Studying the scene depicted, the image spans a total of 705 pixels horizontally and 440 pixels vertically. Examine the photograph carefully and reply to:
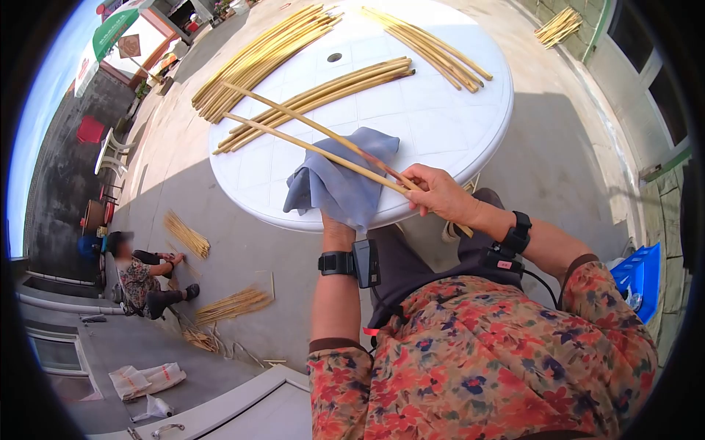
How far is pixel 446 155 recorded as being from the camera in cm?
37.2

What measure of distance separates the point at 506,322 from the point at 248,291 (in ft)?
4.579

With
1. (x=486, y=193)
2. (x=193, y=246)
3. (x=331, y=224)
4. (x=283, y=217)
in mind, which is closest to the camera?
(x=331, y=224)

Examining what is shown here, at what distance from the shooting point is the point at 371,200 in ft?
1.221

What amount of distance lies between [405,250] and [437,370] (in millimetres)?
441

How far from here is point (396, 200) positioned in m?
0.377

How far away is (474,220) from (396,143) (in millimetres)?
185

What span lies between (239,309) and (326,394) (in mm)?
1338

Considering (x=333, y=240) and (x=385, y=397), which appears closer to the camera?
(x=385, y=397)

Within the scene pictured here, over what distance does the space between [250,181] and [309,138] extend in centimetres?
17.1

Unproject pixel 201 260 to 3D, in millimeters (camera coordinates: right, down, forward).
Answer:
(-1175, 334, 1449)

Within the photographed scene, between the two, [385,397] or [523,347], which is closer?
[523,347]

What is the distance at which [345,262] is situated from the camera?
13.41 inches

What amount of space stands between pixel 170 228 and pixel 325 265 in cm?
214.2

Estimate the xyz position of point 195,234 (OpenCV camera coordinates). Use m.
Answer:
(-1.273, 0.135, 1.497)

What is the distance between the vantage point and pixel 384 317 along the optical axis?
47.5 centimetres

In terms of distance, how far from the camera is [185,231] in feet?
5.023

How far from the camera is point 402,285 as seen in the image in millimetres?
530

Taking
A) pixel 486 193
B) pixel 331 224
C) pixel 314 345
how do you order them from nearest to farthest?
pixel 314 345, pixel 331 224, pixel 486 193

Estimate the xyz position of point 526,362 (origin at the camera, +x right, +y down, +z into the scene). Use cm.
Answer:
(16.0, 13.3, 12.8)

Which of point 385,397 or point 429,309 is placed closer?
point 385,397

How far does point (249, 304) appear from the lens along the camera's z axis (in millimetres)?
1236

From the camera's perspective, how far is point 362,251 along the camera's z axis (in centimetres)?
32.5
